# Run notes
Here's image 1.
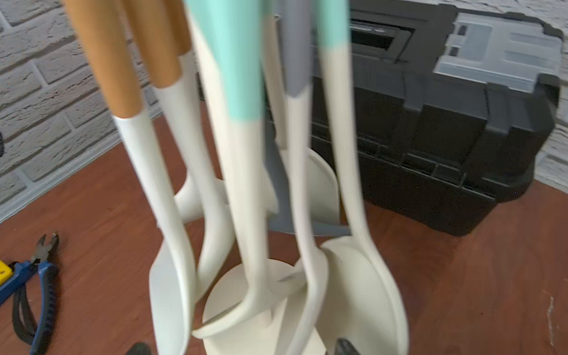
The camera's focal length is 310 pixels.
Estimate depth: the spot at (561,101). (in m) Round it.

0.43 meters

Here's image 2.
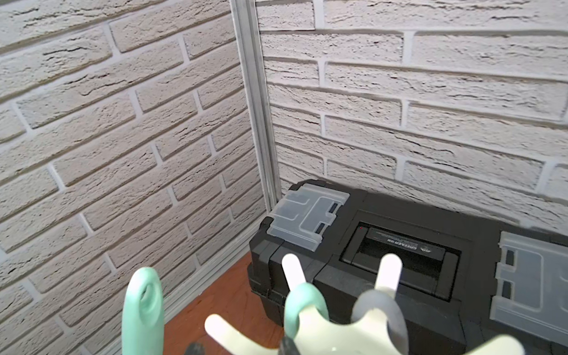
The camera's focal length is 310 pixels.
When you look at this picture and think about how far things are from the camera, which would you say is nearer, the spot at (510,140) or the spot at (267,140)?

the spot at (510,140)

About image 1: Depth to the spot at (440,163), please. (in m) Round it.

0.35 meters

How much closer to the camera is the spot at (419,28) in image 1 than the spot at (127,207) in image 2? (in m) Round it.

0.16 meters

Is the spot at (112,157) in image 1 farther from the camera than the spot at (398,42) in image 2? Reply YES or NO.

YES

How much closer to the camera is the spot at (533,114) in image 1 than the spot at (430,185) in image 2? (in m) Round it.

0.21 meters

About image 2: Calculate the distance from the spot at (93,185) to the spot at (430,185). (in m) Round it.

0.53 meters

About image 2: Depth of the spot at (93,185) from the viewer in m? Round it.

0.48 meters

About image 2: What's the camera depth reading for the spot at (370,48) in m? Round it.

0.46 meters

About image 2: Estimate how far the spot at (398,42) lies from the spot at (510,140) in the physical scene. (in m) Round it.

0.17 meters

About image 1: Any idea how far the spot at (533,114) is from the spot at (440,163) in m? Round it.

0.08 meters

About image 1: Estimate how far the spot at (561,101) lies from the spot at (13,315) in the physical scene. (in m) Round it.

0.71 meters

